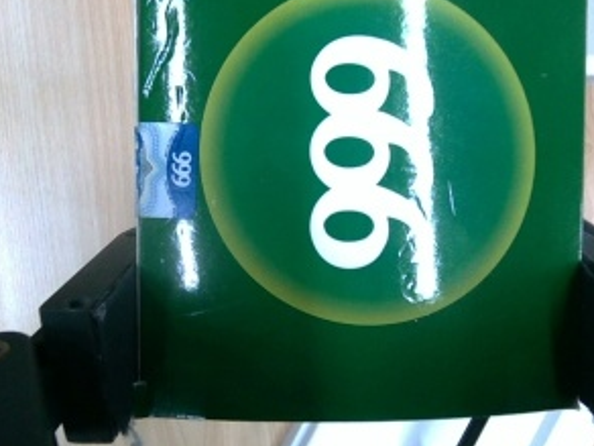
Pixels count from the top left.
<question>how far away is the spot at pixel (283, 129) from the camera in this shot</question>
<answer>7.5cm</answer>
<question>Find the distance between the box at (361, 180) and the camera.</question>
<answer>7.6cm</answer>
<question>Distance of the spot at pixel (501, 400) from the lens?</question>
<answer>7.9cm</answer>
